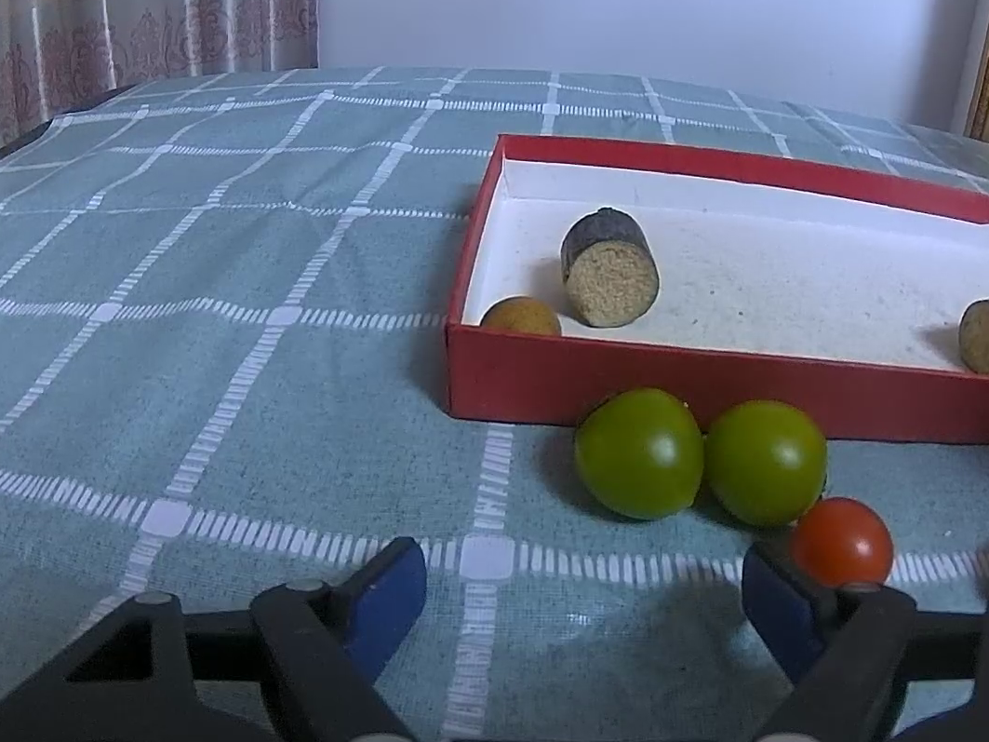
To fit around the green tomato at (638, 449), the fingers should spread 33 mm.
The distance from the camera to the green tomato at (638, 449) is 171 mm.
In this image, the depth of the small red tomato at (839, 542) is roughly 158 mm.
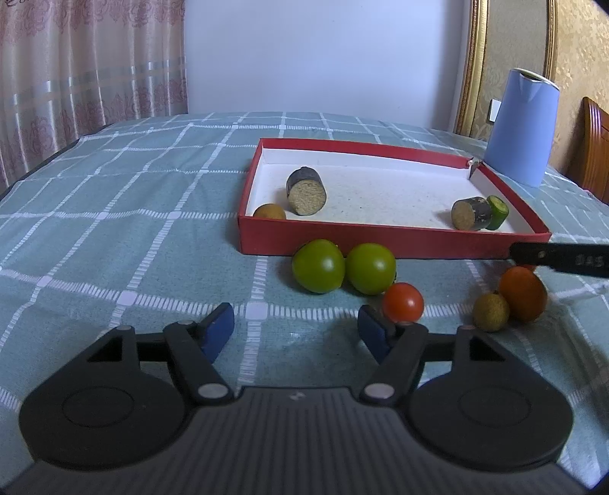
The distance from the camera to the small red tomato at (402, 301) is 156 mm.
In this image, the depth of the orange at (525, 293) is roughly 145 mm.
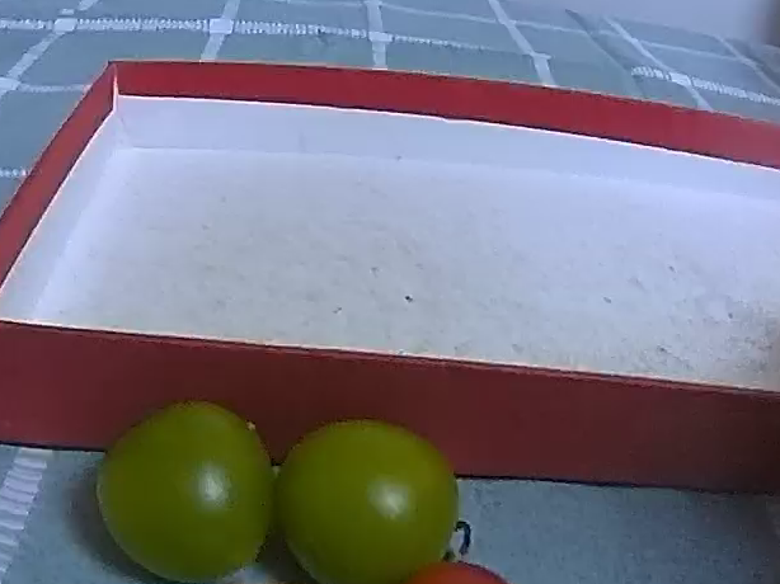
The distance from the camera to the green tomato at (182, 490) is 169 mm.
